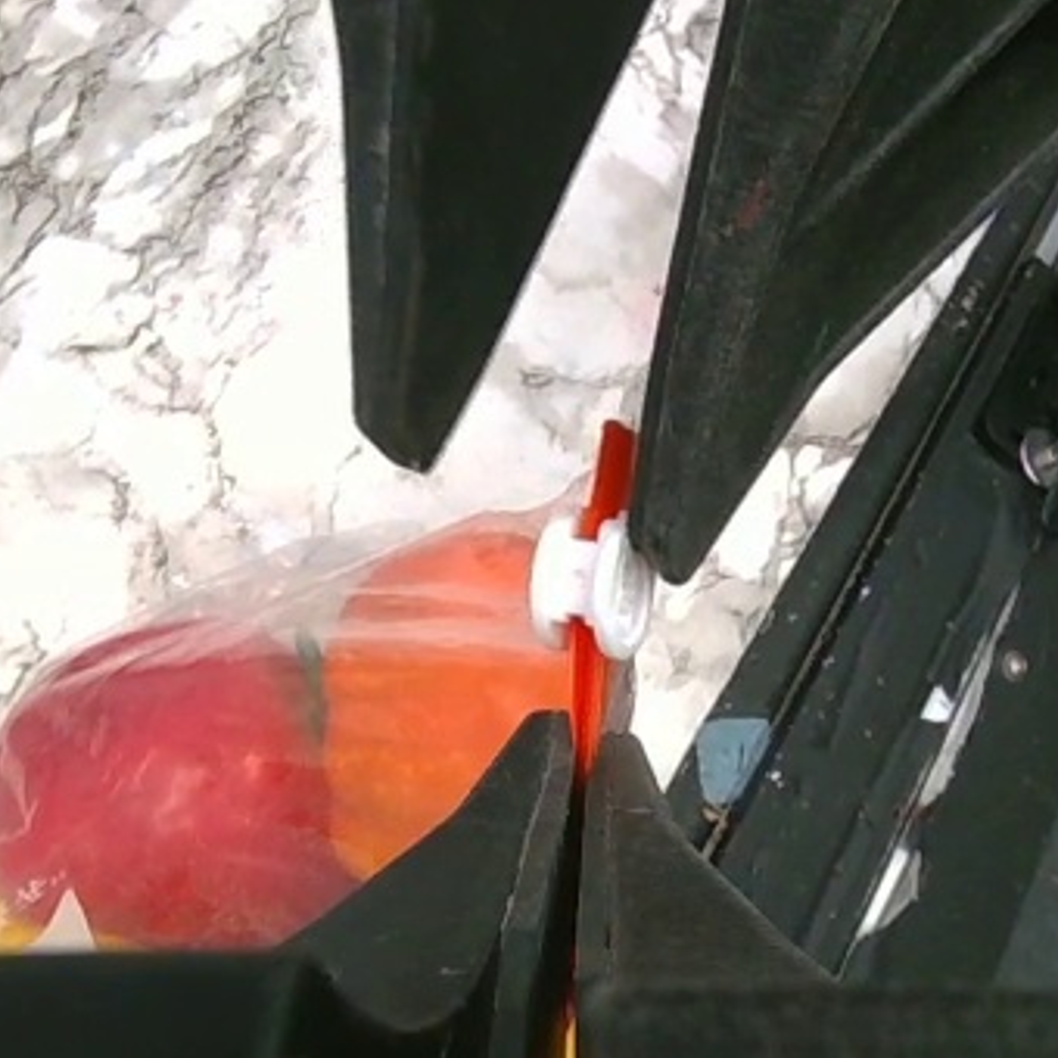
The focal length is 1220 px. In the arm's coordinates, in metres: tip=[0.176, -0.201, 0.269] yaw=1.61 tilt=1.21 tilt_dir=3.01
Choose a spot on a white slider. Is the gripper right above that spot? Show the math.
White slider: pixel (614, 571)
Spot straight below the gripper: (272, 895)
Gap right in the picture ≈ -0.007 m (measured parallel to the ground, though from here the point appears right of the landing spot)
Gap up in the picture ≈ 0.014 m
Picture right, in the arm's axes = (cos(yaw), sin(yaw)) = (cos(1.61), sin(1.61)) = (-0.039, 0.999)
Picture up, in the arm's axes = (-sin(yaw), cos(yaw)) = (-0.999, -0.039)
Move = gap right × picture right + gap up × picture up = -0.007 × (-0.039, 0.999) + 0.014 × (-0.999, -0.039) = (-0.014, -0.008) m
Goal = tip + move = (0.176, -0.201) + (-0.014, -0.008) = (0.162, -0.209) m
Distance to move = √((-0.014)² + (-0.008)²) = 0.016 m
Lined up (within 0.02 m)? 0.016 < 0.02, so yes
